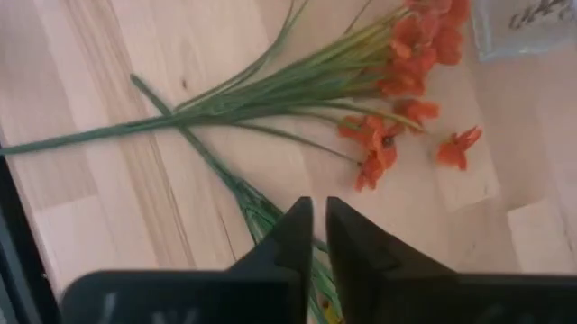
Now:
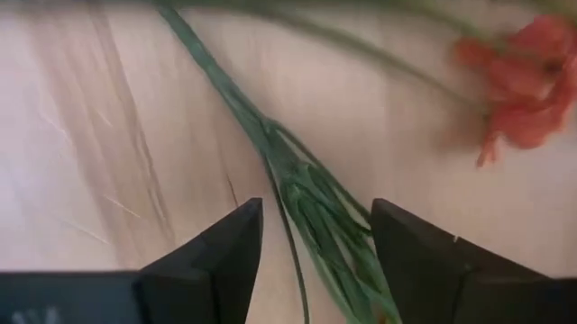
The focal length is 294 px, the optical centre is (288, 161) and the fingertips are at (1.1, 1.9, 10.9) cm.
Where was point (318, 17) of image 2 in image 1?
[260, 123]
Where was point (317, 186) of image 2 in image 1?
[266, 211]
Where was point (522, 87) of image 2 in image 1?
[373, 147]
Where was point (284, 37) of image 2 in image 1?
[243, 135]
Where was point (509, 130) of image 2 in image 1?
[369, 170]
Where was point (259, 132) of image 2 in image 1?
[232, 185]
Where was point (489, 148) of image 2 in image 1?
[362, 180]
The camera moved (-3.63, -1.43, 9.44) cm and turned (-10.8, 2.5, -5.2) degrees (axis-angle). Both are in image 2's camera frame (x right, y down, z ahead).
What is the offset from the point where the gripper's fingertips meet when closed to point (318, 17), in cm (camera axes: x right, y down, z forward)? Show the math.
Match in image 1: (260, 123)
Lens distortion: small
Without the rotation = (260, 123) rotated by (10.8, -2.5, 5.2) degrees = (252, 61)
Parallax in x = 252 − 318 = -66 px
Pixels from centre = 252 − 288 = -36 px
Depth = (focal length × move right − pixels from centre × move ahead) / parallax = (294 × (-3.63) − (-36) × 9.44) / (-66) = (-1067.22 − (-339.84)) / (-66) = -727.38 / (-66) = 11.0 cm
Right of the camera = (x − centre x) × depth / focal length = (318 − 288) × 11.0 / 294 = 1.1 cm
Down from the camera = (y − centre y) × depth / focal length = (17 − 161) × 11.0 / 294 = -5.4 cm
Offset = (right, down, depth) − fingertips = (1.1, -5.4, 11.0) − (1.1, 1.9, 10.9) = (0.0, -7.3, 0.1) cm
Between the fingers? no
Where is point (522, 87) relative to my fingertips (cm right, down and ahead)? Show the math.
Match in image 1: (373, 147)
Lens distortion: small
Without the rotation = (373, 147) rotated by (10.8, -2.5, 5.2) degrees = (365, 98)
Parallax in x = 365 − 522 = -157 px
Pixels from centre = 365 − 288 = 77 px
Depth = (focal length × move right − pixels from centre × move ahead) / parallax = (294 × (-3.63) − 77 × 9.44) / (-157) = (-1067.22 − 726.88) / (-157) = -1794.1 / (-157) = 11.4 cm
Right of the camera = (x − centre x) × depth / focal length = (522 − 288) × 11.4 / 294 = 9.1 cm
Down from the camera = (y − centre y) × depth / focal length = (87 − 161) × 11.4 / 294 = -2.9 cm
Offset = (right, down, depth) − fingertips = (9.1, -2.9, 11.4) − (1.1, 1.9, 10.9) = (8.0, -4.8, 0.5) cm
Between the fingers? no
